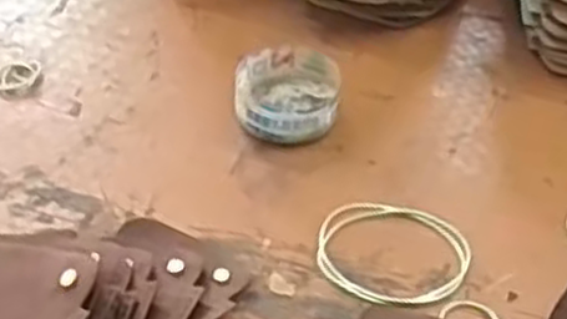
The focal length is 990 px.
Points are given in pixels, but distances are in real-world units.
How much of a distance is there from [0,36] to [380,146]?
271 millimetres

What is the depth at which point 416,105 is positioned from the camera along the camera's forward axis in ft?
2.073

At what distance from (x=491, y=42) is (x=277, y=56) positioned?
0.156 meters

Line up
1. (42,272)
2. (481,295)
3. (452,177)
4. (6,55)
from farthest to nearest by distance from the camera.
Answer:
(6,55), (452,177), (481,295), (42,272)

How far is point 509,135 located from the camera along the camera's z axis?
2.016 feet

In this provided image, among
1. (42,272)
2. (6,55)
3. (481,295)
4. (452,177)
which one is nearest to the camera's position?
(42,272)

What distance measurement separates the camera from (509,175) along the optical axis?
587 mm

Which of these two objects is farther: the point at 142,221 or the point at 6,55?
the point at 6,55

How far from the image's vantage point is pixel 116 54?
66.1 centimetres

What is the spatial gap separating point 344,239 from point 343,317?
52mm

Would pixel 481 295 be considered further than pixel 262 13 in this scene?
No

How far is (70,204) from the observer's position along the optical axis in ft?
1.833

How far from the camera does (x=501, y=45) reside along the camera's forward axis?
0.681m

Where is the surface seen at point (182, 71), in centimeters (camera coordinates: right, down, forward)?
(-6.6, -5.8, 65.2)

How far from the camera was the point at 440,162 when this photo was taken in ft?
1.949

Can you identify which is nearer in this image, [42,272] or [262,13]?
[42,272]

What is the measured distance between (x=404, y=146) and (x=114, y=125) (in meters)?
0.179

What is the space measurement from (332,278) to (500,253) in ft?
0.308

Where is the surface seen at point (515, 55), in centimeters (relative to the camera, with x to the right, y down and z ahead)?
(15.7, -7.1, 67.3)

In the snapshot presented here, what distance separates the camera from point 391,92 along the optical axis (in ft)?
2.099

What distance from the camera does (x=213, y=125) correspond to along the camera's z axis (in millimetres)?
610

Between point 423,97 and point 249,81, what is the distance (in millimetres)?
113

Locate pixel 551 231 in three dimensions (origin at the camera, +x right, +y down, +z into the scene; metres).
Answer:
(0.149, 0.040, 0.549)
